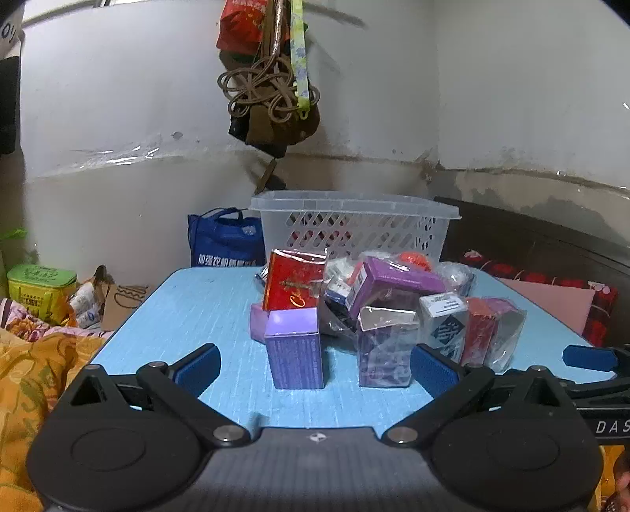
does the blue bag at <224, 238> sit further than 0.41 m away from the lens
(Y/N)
Y
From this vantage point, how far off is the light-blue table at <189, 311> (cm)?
about 34.0 cm
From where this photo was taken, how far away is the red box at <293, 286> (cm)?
about 25.3 cm
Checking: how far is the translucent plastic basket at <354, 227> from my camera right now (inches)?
about 13.9 in
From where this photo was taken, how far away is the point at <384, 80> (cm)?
about 106.1 cm
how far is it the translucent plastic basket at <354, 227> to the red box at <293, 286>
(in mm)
about 139 mm
